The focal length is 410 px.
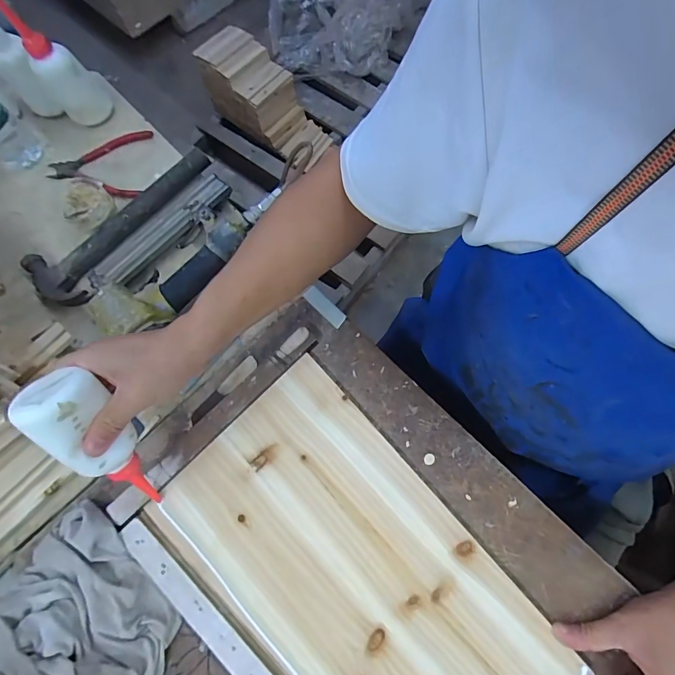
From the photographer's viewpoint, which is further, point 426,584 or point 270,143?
point 270,143

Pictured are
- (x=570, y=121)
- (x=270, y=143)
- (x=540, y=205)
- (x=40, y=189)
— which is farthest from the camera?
(x=270, y=143)

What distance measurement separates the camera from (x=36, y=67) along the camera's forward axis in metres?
0.575

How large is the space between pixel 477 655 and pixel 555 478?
22.4 centimetres

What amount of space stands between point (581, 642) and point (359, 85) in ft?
5.082

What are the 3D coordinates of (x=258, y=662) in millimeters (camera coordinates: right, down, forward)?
(-71, 310, 406)

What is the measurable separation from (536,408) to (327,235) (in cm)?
26.7

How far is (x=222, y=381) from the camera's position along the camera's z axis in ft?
1.668

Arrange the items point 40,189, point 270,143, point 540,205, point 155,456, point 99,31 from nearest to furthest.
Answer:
point 540,205 < point 155,456 < point 40,189 < point 270,143 < point 99,31

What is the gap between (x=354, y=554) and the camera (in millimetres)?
425

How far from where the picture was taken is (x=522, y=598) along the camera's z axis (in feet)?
1.277

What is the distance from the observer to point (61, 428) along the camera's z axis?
1.191ft

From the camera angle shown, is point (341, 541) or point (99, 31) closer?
point (341, 541)

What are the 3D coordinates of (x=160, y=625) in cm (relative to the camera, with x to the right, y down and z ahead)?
(-17.0, 28.4, 43.1)

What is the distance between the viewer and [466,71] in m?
0.229

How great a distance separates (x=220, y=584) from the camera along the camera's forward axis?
0.432 metres

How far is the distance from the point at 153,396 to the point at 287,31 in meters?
1.621

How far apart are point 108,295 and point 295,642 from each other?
1.384ft

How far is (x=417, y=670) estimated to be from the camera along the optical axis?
38.9 cm

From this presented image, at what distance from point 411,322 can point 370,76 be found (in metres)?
1.182

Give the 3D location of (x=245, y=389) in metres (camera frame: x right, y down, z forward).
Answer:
(-0.100, 0.059, 0.483)

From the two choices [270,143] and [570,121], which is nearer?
[570,121]

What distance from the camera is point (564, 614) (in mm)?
388
